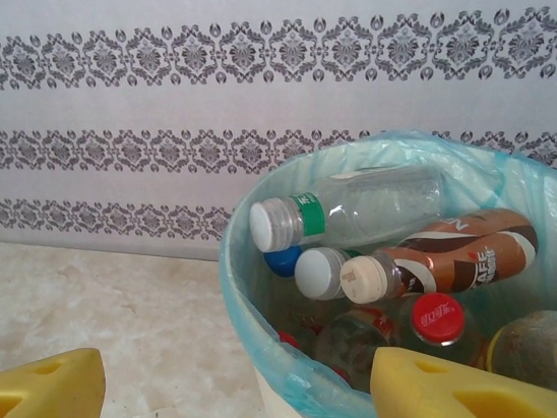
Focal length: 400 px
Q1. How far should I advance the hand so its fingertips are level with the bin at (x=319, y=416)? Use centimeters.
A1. 6.4cm

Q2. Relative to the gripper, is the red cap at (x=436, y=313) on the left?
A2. nope

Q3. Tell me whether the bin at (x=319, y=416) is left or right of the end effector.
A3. right

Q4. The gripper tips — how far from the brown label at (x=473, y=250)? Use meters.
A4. 0.262m

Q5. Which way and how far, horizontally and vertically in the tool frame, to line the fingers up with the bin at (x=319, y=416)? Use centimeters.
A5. right: 4.1cm and down: 10.1cm

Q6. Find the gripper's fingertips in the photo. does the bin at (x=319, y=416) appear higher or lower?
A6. lower

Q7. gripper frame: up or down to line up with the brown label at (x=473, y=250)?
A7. down

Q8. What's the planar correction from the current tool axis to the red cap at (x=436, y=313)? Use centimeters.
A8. right: 13.3cm and down: 10.0cm

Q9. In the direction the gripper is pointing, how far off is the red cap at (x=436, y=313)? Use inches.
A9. 5.5in

